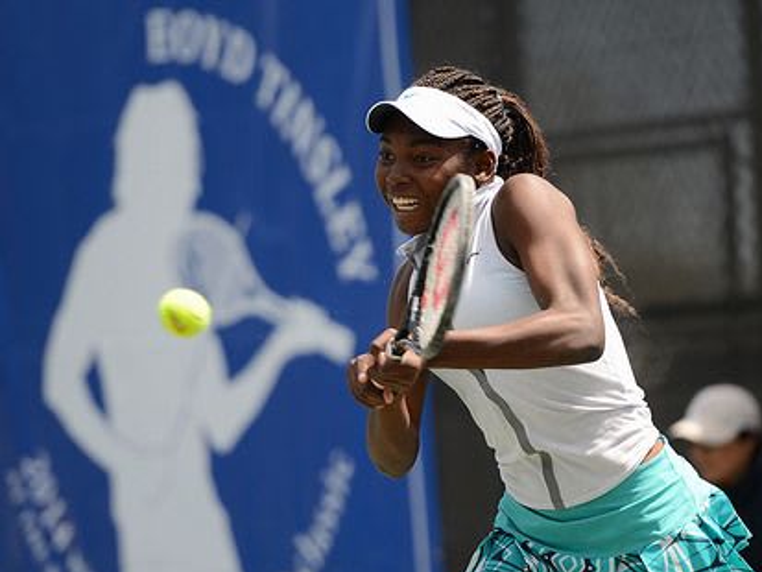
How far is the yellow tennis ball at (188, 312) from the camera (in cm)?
734.8
